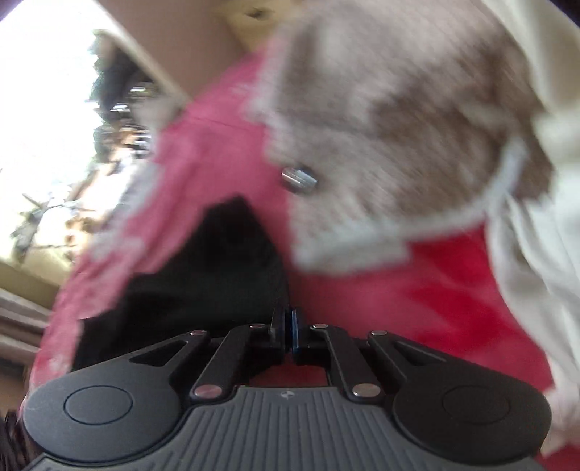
Prompt: Compared with point [465, 106], is point [368, 419] closer to the camera? Format: JSON
Response: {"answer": true}

Prompt: So how far away from us is point [204, 55] in this picture? Report lengths in cm. A rough figure will do. Format: JSON
Response: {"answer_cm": 97}

Prompt: So is point [251, 26] further from the camera than 42 centimetres, would you say? Format: JSON
Response: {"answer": true}

